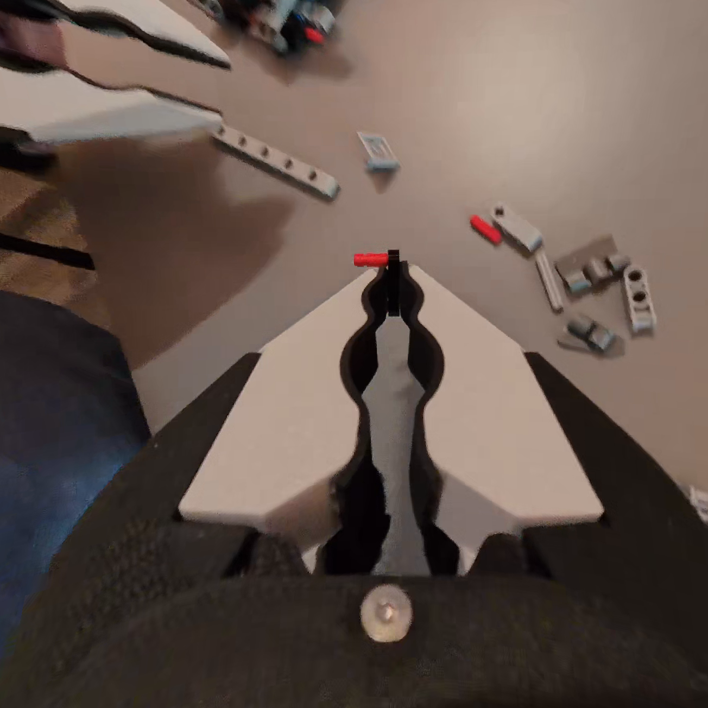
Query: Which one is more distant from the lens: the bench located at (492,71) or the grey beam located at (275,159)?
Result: the grey beam
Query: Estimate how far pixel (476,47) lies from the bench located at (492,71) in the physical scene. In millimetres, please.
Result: 15 mm
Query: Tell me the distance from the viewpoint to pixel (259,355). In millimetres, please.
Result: 96 mm
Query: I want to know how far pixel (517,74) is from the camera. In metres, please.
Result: 0.177 m
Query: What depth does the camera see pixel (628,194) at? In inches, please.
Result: 6.3 in
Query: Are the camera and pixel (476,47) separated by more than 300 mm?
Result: no
